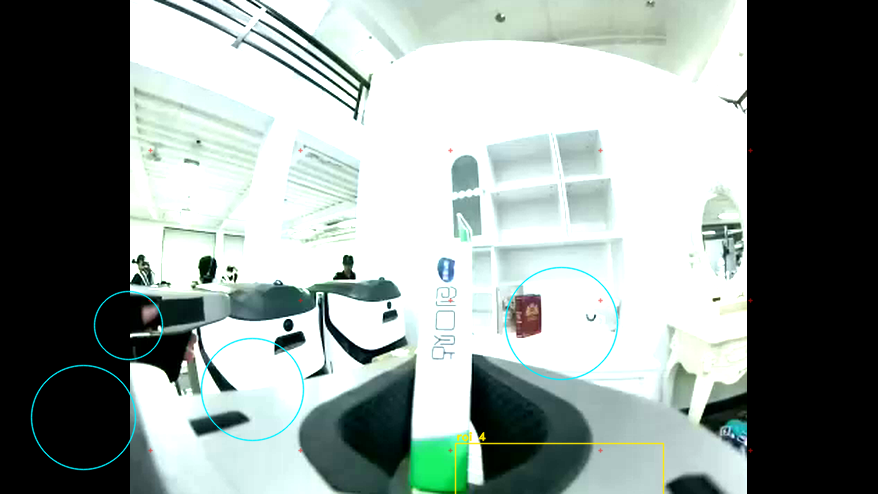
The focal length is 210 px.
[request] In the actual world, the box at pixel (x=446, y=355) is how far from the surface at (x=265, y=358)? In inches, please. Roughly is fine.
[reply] 36 inches
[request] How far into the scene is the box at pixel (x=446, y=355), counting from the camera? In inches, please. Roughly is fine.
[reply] 4 inches
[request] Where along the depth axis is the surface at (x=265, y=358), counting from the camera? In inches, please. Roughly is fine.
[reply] 24 inches
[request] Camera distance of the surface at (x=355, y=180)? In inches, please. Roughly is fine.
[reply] 123 inches
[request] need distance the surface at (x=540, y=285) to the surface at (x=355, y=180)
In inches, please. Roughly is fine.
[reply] 118 inches
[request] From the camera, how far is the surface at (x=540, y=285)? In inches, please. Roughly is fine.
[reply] 49 inches
